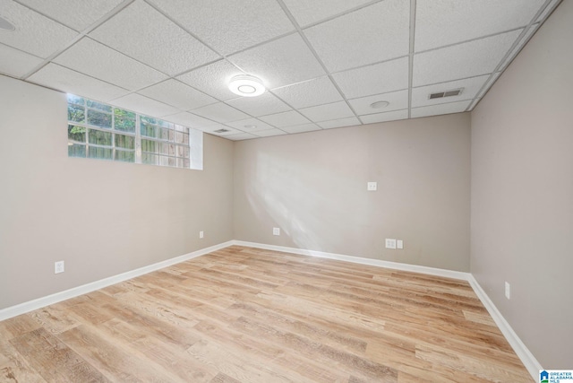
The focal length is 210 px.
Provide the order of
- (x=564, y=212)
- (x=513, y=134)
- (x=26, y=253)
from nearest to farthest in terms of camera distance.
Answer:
(x=564, y=212) → (x=513, y=134) → (x=26, y=253)

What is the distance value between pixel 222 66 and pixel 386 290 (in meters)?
3.11

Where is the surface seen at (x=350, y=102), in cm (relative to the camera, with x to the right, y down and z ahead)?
(81, -112, 272)

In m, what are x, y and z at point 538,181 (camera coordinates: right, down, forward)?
(1.70, -0.07, 1.45)

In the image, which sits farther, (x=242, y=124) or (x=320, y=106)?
(x=242, y=124)

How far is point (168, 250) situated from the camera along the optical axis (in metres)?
3.58

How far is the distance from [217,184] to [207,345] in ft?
10.5

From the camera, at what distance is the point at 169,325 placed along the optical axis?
2004 millimetres

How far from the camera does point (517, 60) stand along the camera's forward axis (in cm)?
174

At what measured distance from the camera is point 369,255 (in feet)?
11.9

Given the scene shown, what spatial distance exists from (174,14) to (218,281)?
287 cm

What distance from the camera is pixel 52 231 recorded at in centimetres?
238

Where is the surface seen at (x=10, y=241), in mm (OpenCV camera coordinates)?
(-2726, 495, 2117)

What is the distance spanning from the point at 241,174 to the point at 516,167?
167 inches

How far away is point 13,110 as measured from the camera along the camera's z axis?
2137 mm

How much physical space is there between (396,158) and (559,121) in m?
2.17

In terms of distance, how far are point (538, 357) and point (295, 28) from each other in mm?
2726

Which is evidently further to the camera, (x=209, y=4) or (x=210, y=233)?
(x=210, y=233)

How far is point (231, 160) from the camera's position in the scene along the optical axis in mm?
4863

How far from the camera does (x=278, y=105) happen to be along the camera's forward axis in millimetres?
2793

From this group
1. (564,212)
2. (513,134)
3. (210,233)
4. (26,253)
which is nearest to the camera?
(564,212)

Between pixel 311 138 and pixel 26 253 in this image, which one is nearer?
pixel 26 253

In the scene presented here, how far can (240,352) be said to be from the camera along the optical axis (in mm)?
1681
